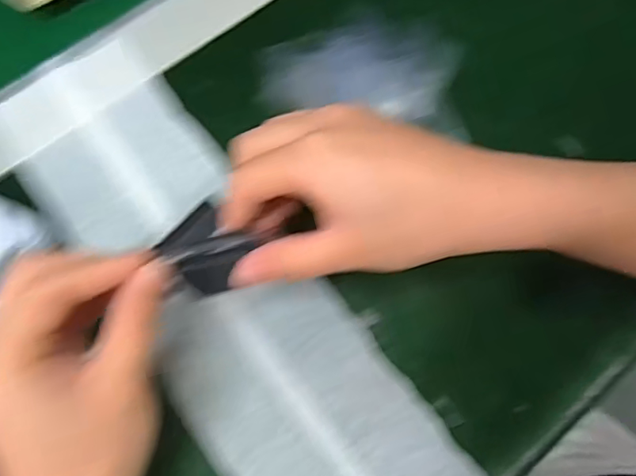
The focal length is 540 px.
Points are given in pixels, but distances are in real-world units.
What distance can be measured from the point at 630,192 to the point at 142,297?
210 mm

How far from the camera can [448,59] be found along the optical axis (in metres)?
0.317

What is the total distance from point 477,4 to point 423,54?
0.047 meters

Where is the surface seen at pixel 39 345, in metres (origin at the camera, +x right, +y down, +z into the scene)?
(-0.100, 0.039, 0.211)

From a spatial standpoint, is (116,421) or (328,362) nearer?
(116,421)

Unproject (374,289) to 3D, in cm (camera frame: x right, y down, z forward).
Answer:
(3.1, 2.7, 28.6)

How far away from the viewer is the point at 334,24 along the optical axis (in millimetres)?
336

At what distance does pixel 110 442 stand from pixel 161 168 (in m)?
0.156

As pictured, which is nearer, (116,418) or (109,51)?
(116,418)

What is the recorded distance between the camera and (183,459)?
27.9 centimetres

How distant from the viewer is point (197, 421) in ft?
0.915

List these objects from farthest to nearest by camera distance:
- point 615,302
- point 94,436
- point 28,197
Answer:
point 28,197, point 615,302, point 94,436

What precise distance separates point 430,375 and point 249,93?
191 mm

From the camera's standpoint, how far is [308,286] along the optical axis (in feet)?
0.961

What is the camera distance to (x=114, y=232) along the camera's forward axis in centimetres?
31.1

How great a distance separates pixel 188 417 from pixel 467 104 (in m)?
0.228

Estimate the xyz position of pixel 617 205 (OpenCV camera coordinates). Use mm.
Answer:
(127, -14, 217)

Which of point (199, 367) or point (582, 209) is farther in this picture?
point (199, 367)

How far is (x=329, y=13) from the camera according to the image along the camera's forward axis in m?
0.339

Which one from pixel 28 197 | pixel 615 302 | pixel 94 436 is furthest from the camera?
pixel 28 197

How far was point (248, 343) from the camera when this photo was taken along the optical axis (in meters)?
0.289

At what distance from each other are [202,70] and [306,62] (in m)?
0.063

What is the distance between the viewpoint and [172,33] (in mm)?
340
